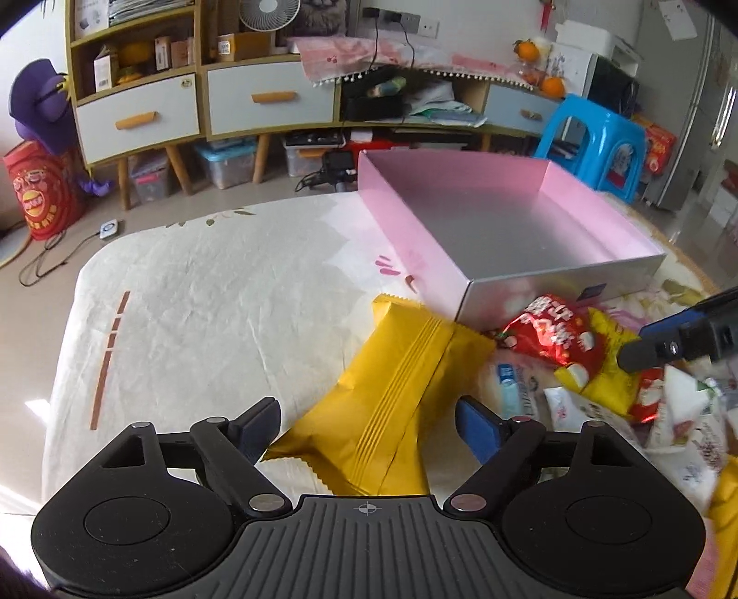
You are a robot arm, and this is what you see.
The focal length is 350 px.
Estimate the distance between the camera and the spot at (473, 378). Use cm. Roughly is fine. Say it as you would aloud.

seventeen centimetres

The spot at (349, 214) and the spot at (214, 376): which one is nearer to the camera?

the spot at (214, 376)

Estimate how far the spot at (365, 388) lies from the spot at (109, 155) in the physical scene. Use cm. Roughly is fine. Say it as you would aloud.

one hundred four centimetres

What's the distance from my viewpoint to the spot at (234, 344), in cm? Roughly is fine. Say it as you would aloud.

nineteen centimetres

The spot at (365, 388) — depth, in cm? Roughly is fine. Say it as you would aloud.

fourteen centimetres

